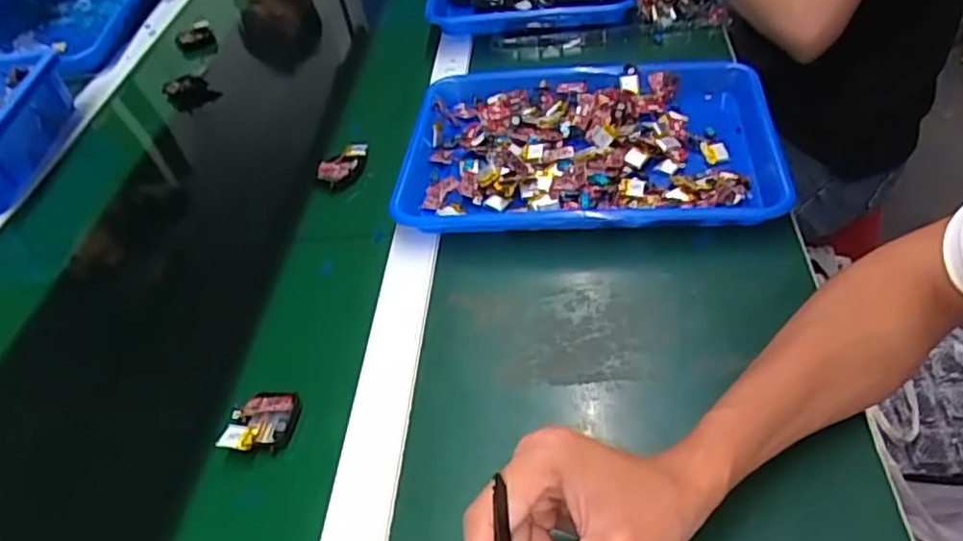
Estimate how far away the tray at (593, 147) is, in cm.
62.9
